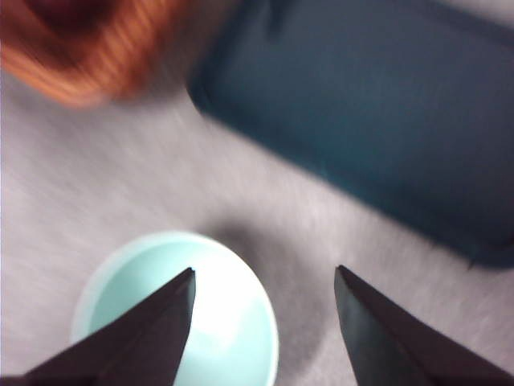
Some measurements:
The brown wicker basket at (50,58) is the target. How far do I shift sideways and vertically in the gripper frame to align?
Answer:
left by 18.0 centimetres / up by 6.6 centimetres
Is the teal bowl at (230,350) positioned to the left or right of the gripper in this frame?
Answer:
left
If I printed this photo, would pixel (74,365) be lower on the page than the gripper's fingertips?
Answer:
yes
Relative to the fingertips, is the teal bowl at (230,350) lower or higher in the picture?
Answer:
lower
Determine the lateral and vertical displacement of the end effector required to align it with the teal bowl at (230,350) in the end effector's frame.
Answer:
left by 2.3 centimetres / down by 11.5 centimetres
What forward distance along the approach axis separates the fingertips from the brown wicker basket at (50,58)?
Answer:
22.4 centimetres
